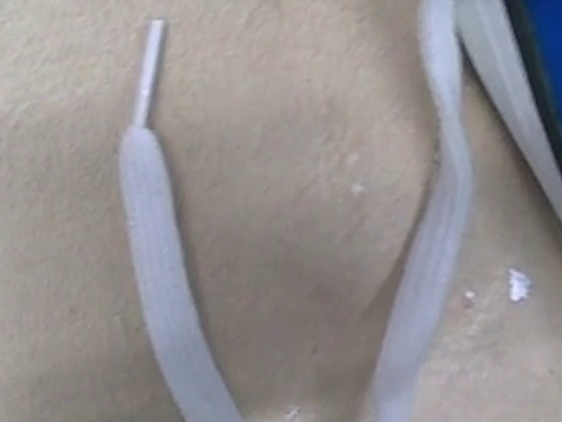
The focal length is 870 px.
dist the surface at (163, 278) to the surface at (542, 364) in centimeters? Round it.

8

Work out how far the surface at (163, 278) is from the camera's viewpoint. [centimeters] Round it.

16

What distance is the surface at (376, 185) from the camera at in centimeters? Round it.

17

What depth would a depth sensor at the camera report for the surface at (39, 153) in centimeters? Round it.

15

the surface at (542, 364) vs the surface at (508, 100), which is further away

surface at (542, 364)

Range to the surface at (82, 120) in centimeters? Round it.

15

